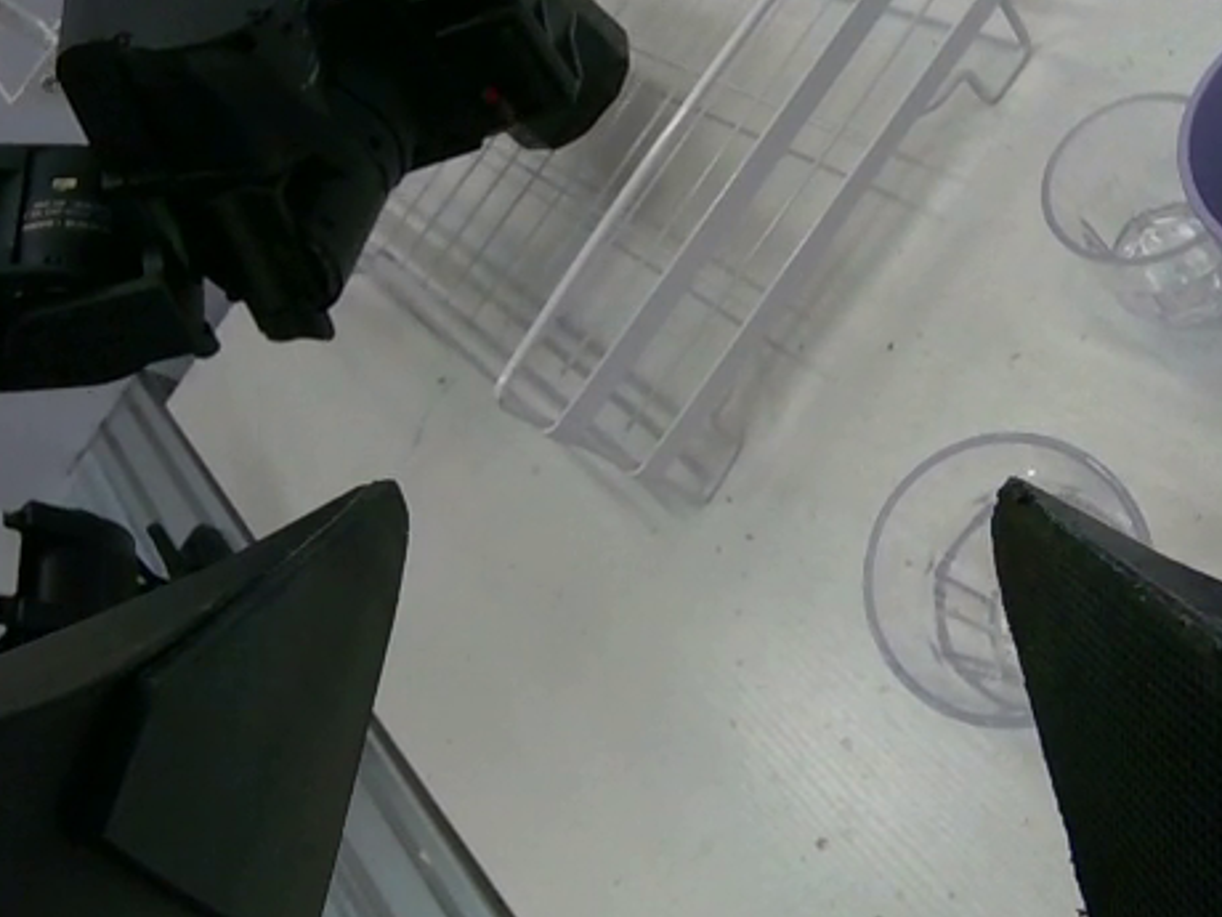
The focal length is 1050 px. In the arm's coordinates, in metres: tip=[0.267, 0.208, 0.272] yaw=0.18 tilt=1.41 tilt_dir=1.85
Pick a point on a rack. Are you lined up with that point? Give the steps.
Rack: at (673, 200)
Going straight down, the gripper lands at: (1126, 716)
Gap right in the image ≈ -0.180 m
Gap up in the image ≈ 0.276 m
Image right, in the arm's axes = (cos(yaw), sin(yaw)) = (cos(0.18), sin(0.18)) = (0.984, 0.179)
Image up, in the arm's axes = (-sin(yaw), cos(yaw)) = (-0.179, 0.984)
Move = gap right × image right + gap up × image up = -0.180 × (0.984, 0.179) + 0.276 × (-0.179, 0.984) = (-0.227, 0.239) m
Goal = tip + move = (0.267, 0.208) + (-0.227, 0.239) = (0.040, 0.447) m
Distance to move = √((-0.227)² + 0.239²) = 0.330 m
Lined up (within 0.02 m)? 0.330 ≥ 0.02, so no
